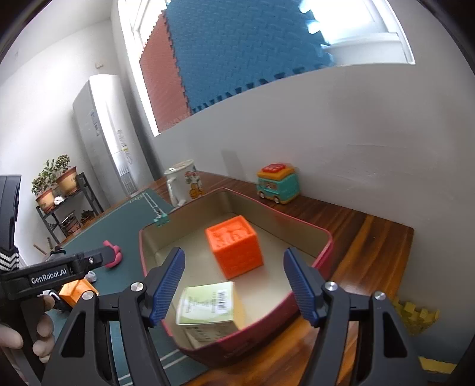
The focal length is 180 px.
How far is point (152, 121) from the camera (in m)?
1.06
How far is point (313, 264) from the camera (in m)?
0.14
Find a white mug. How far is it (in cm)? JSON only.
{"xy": [183, 183], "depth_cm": 43.3}
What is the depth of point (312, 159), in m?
0.28
